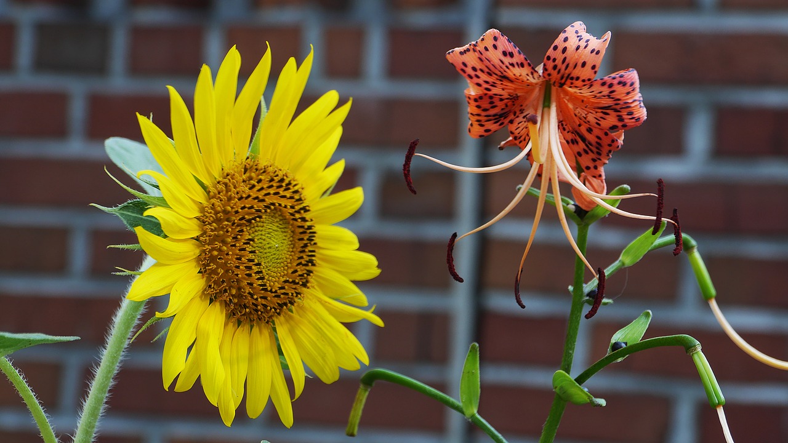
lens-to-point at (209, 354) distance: 37.3 cm
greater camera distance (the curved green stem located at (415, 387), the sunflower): the sunflower
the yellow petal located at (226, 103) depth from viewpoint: 37.8 cm
